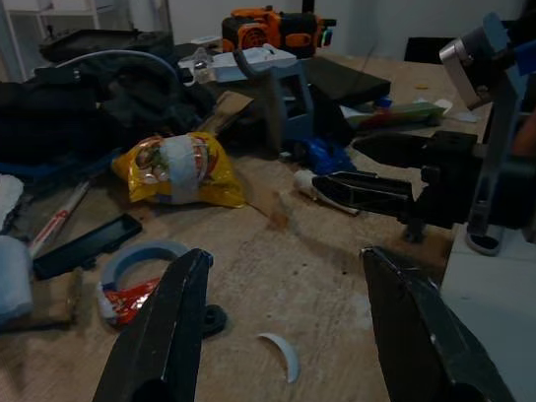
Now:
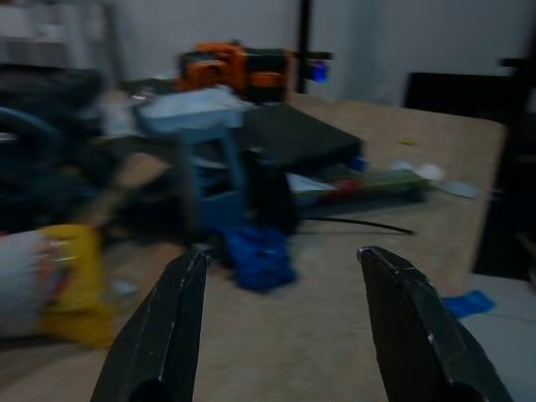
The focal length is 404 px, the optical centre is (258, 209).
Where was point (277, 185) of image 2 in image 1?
[335, 111]
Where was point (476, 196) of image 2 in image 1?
[478, 121]
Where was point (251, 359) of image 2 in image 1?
[341, 210]
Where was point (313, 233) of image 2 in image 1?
[362, 145]
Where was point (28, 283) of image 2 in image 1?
[188, 166]
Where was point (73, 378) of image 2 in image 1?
[228, 223]
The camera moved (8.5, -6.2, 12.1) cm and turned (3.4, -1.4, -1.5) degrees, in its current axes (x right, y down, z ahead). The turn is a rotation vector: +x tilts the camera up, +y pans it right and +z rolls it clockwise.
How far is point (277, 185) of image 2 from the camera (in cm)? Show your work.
Same point in image 1: (335, 111)
Lens distortion: small
Corrected for the turn = (335, 111) rotated by (-3.4, 1.4, 1.5) degrees = (346, 138)
Disparity in x = 346 - 277 = 69 px
Pixels from centre = 346 - 258 = 88 px
Depth = (focal length * move right - pixels from centre * move ahead) / disparity = (404 * 8.5 - 88 * 12.1) / 69 = (3434 - 1064.8) / 69 = 2369.2 / 69 = 34.3 cm
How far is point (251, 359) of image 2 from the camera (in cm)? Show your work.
Same point in image 1: (341, 210)
Lens distortion: small
Corrected for the turn = (341, 210) rotated by (-3.4, 1.4, 1.5) degrees = (351, 236)
Disparity in y = 236 - 359 = -123 px
Pixels from centre = 236 - 209 = 27 px
Depth = (focal length * move down - pixels from centre * move ahead) / disparity = (404 * (-6.2) - 27 * 12.1) / (-123) = (-2504.8 - 326.7) / (-123) = -2831.5 / (-123) = 23.0 cm
